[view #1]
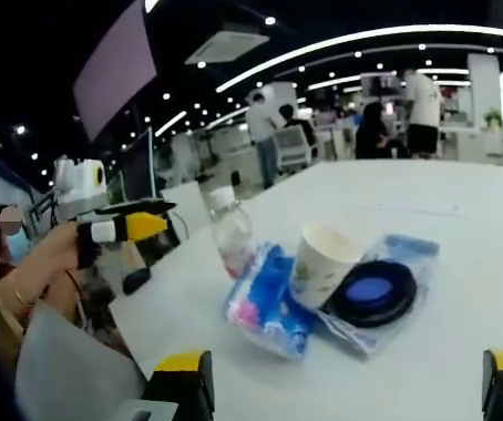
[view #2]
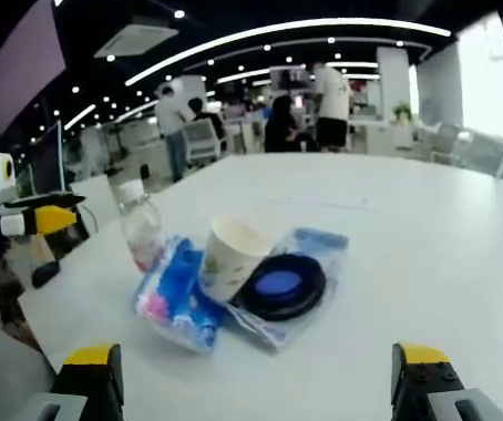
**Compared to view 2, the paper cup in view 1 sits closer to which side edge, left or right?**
right

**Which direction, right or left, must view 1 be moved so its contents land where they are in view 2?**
left

